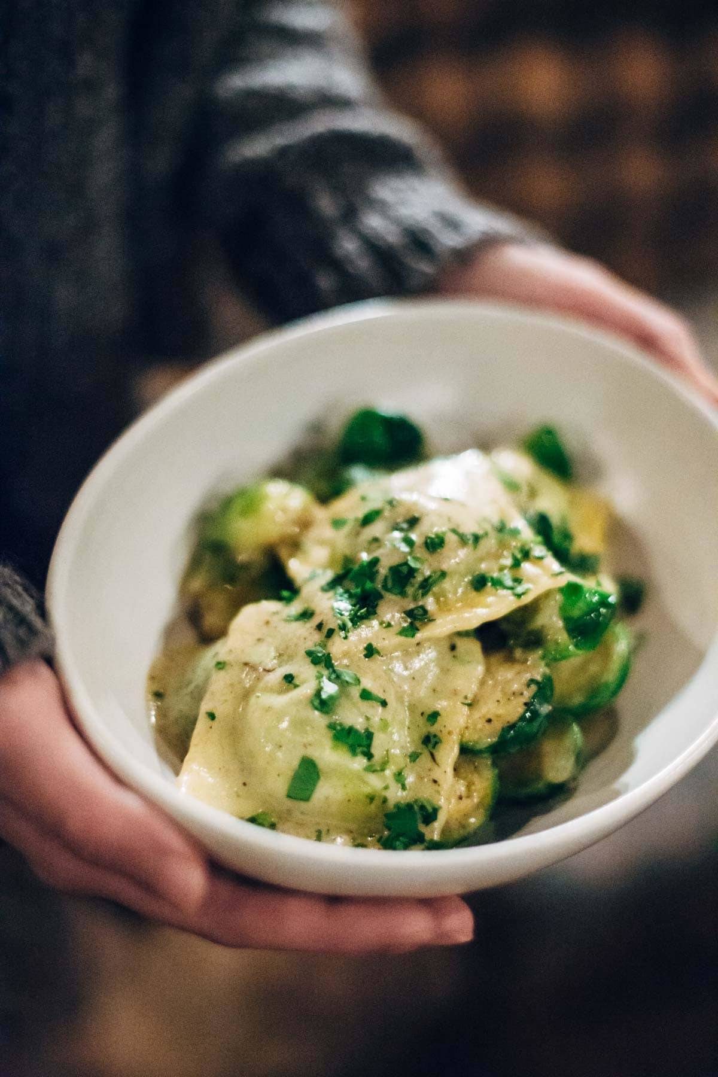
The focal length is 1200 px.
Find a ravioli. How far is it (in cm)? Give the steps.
Position in the image: (329, 727)
Endpoints: (196, 729), (463, 725)
Size in the image = sqrt((463 - 196)^2 + (729 - 725)^2) = 267 px
Real size: about 6.8 cm
Depth = focal length * real size / size in the image = 1200 * 6.8 / 267 = 30.6 cm
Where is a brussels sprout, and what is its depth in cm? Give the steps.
Position in the image: (241, 551)
Endpoints: (194, 624), (289, 483)
Size in the image = sqrt((289 - 194)^2 + (624 - 483)^2) = 170 px
Real size: about 5.2 cm
Depth = focal length * real size / size in the image = 1200 * 5.2 / 170 = 36.7 cm
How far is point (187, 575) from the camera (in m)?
0.369
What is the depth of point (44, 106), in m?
0.394
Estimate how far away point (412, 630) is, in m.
0.313
